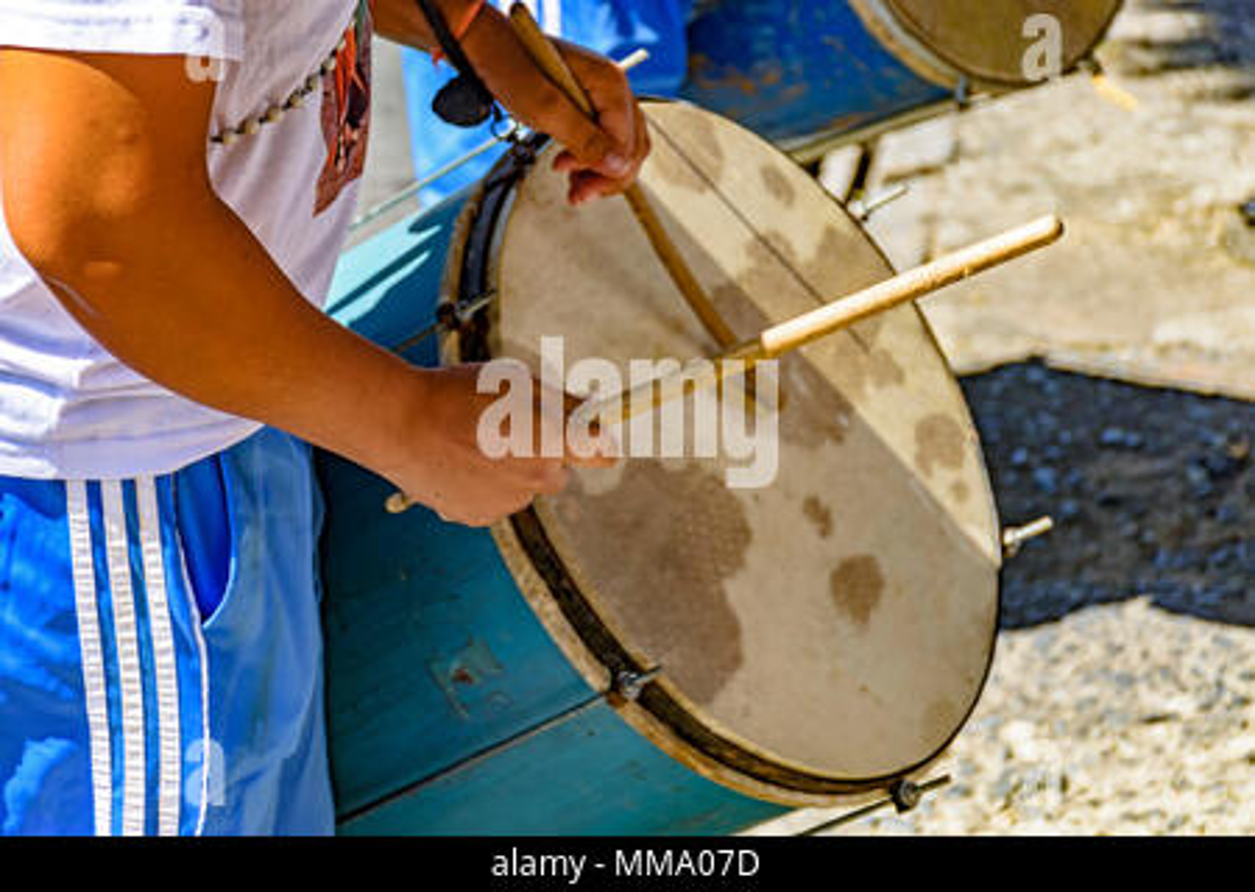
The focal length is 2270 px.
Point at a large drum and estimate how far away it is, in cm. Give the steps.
Location: (662, 556)
Opposite edges: (545, 829), (801, 171)
Apparent size = √((801 − 545)² + (829 − 171)²) = 706 px
Physical size ≈ 50.7 cm
Distance = focal length × physical size ÷ apparent size = 2270 × 50.7 ÷ 706 = 163.0 cm
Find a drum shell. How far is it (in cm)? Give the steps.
Location: (464, 645)
Opposite edges: (341, 266), (536, 829)
Apparent size = √((536 − 341)² + (829 − 266)²) = 596 px
Physical size ≈ 42.8 cm
Distance = focal length × physical size ÷ apparent size = 2270 × 42.8 ÷ 596 = 163.0 cm
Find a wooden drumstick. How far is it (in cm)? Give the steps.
Location: (824, 321)
Opposite edges: (578, 422), (1058, 221)
Apparent size = √((1058 − 578)² + (422 − 221)²) = 520 px
Physical size ≈ 30.9 cm
Distance = focal length × physical size ÷ apparent size = 2270 × 30.9 ÷ 520 = 134.9 cm
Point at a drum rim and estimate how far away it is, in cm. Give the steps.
Location: (567, 592)
Opposite edges: (461, 213), (790, 804)
Apparent size = √((790 − 461)² + (804 − 213)²) = 676 px
Physical size ≈ 45.6 cm
Distance = focal length × physical size ÷ apparent size = 2270 × 45.6 ÷ 676 = 153.1 cm
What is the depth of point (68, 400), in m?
1.282
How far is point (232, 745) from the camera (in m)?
1.407
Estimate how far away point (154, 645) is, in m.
1.349
